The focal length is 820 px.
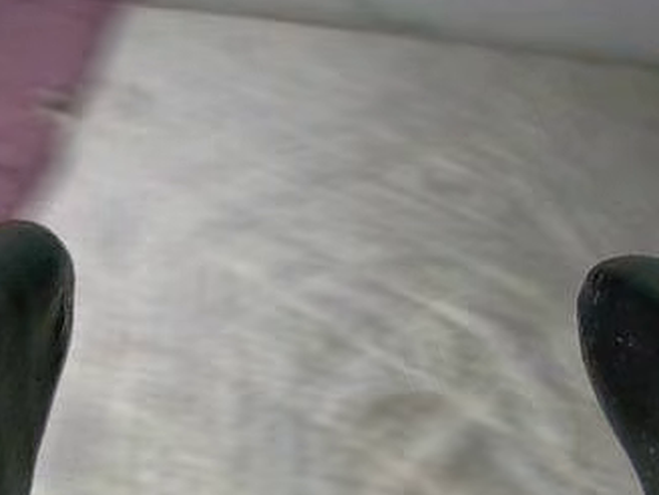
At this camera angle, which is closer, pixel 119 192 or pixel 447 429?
pixel 447 429

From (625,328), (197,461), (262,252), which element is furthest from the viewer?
(262,252)

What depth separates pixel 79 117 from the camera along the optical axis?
973mm

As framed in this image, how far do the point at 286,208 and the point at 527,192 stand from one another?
31.3 centimetres

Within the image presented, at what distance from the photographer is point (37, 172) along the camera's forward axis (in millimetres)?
828

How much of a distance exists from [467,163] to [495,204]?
3.86 inches

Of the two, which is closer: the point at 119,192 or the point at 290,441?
the point at 290,441

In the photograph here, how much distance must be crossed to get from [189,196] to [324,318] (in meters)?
0.232

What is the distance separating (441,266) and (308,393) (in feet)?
0.799

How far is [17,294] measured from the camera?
0.268 ft

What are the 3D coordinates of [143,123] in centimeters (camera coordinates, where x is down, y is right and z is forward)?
(-15.3, -23.1, 99.2)

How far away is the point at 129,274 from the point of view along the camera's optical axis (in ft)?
2.414

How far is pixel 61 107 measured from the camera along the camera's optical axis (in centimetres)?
94.8

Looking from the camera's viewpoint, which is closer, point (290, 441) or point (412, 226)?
point (290, 441)

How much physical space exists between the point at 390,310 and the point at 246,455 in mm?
226

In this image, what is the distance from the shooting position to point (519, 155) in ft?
3.585

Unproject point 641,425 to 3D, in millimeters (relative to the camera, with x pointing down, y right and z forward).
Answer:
(19, 34, 92)

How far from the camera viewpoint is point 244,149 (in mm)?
972

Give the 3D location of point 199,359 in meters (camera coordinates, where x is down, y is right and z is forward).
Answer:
(0.090, -0.106, 0.657)

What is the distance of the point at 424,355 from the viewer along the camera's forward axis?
0.711 m

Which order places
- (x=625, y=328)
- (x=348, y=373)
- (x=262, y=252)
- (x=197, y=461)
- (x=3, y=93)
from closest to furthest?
(x=625, y=328) < (x=197, y=461) < (x=348, y=373) < (x=262, y=252) < (x=3, y=93)

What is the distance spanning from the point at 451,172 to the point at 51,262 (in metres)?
0.944

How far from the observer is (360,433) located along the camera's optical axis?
62.0cm
